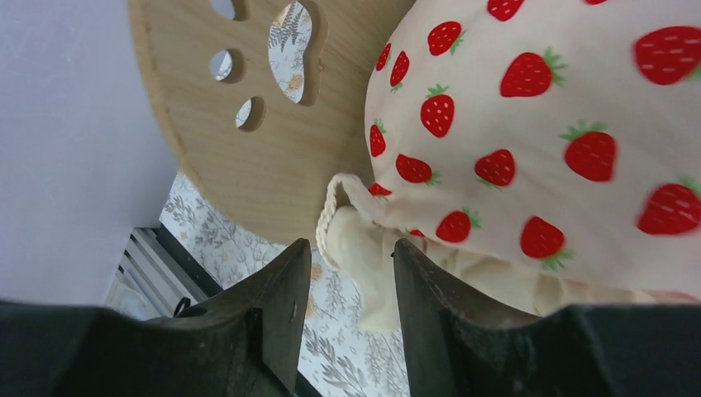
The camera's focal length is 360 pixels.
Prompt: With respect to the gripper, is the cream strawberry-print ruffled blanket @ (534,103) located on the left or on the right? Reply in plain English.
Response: That's right.

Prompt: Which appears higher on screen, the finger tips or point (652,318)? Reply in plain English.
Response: In the image, the finger tips appear higher than point (652,318).

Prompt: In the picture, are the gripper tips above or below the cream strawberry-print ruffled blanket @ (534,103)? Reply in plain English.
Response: The gripper tips appear below the cream strawberry-print ruffled blanket @ (534,103) in the picture.

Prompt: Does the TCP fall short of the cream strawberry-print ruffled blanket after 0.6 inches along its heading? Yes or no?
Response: Yes

